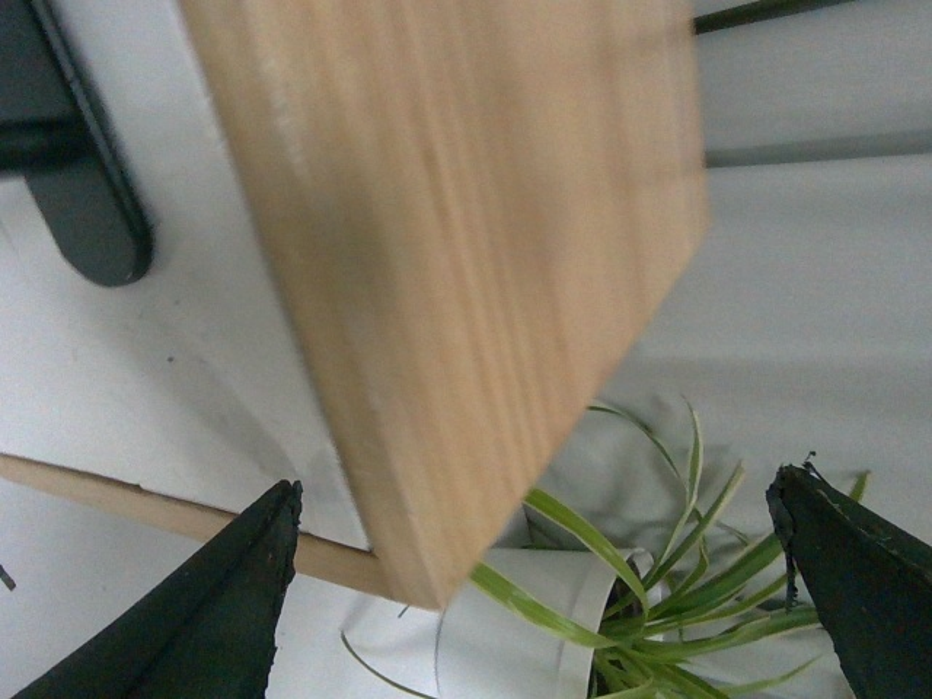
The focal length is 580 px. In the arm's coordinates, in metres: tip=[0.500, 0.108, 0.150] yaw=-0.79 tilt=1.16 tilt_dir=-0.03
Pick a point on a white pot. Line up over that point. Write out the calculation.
White pot: pixel (503, 648)
Going straight down, the gripper lands at: (467, 484)
Gap right in the picture ≈ 0.288 m
Gap up in the picture ≈ -0.129 m
Picture right, in the arm's axes = (cos(yaw), sin(yaw)) = (cos(-0.79), sin(-0.79)) = (0.704, -0.710)
Picture up, in the arm's axes = (-sin(yaw), cos(yaw)) = (0.710, 0.704)
Move = gap right * picture right + gap up * picture up = 0.288 * (0.704, -0.710) + (-0.129) * (0.710, 0.704) = (0.111, -0.295) m
Target = tip + move = (0.500, 0.108) + (0.111, -0.295) = (0.611, -0.187) m
Distance to move = sqrt(0.111^2 + (-0.295)^2) = 0.315 m
Already lined up (within 0.02 m)? 0.315 >= 0.02, so no
